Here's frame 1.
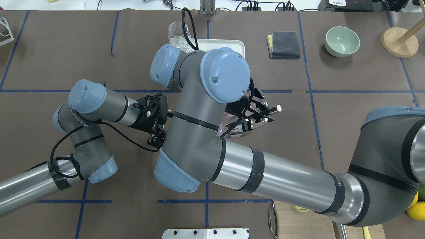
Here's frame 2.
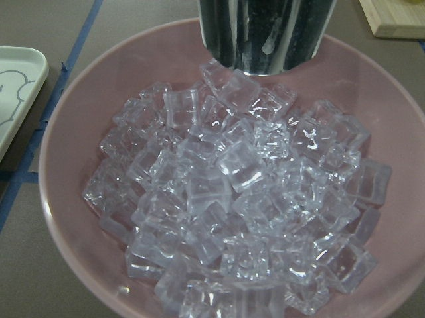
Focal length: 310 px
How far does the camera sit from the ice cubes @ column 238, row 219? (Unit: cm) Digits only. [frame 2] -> 17.9
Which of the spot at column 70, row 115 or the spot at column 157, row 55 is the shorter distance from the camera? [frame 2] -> spot at column 70, row 115
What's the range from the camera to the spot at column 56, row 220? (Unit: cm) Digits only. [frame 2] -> 13.3
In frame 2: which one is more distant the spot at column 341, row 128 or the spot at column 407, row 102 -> spot at column 341, row 128
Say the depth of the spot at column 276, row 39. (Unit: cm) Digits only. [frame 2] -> 15.8
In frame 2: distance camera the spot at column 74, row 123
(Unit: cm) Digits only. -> 17.4
